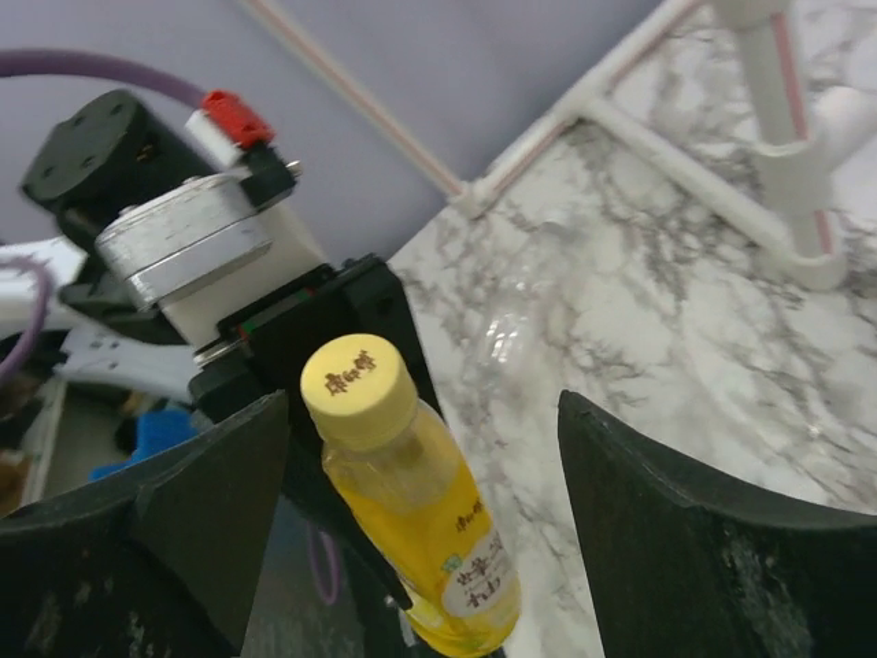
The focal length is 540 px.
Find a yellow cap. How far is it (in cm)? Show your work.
Location: (358, 387)
Opposite edges: (335, 340), (382, 444)
Span in the image = √((382 - 335)² + (444 - 340)²) = 114 px
Physical span ≈ 3.3 cm
Depth = focal length · physical span / span in the image = 540 · 3.3 / 114 = 15.6 cm
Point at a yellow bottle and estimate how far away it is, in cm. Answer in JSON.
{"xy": [393, 462], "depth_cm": 16.5}
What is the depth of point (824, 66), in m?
0.488
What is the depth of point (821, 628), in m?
0.050
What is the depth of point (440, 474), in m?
0.177
